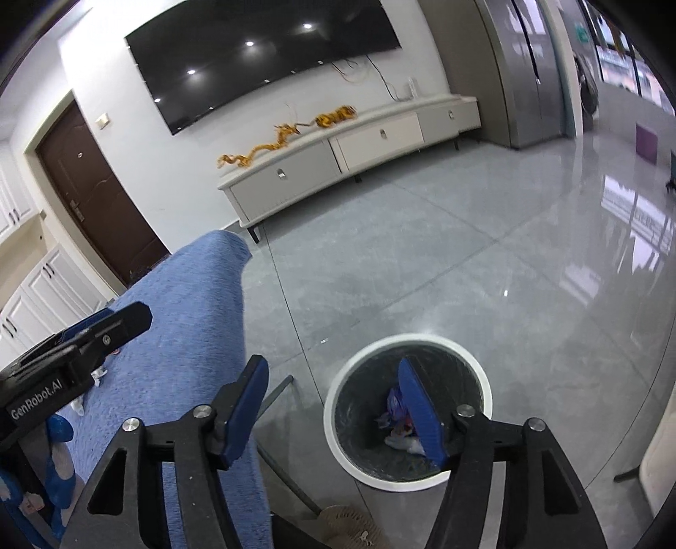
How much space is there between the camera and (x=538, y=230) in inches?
30.81

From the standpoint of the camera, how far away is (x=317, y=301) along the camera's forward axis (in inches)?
37.17

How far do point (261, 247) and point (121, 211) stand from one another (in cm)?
163.7

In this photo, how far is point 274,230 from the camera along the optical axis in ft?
4.847

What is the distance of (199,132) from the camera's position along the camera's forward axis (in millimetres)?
1180

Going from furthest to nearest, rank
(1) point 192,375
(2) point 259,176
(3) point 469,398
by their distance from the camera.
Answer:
(2) point 259,176 > (3) point 469,398 > (1) point 192,375

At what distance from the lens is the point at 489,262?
78.0 centimetres

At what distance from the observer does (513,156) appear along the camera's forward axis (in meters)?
1.248

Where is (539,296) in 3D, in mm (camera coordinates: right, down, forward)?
(636, 9, 616)

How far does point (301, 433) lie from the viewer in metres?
0.618

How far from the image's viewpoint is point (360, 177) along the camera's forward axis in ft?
5.240

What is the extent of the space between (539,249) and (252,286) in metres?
1.218

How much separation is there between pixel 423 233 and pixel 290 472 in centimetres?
96.8

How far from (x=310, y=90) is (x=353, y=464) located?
1774 mm

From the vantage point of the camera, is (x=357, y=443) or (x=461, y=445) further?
(x=357, y=443)

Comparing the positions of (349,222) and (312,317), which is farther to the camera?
(349,222)

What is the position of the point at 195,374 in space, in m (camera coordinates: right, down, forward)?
(-0.141, 0.082, 0.229)

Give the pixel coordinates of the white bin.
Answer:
[482,391]
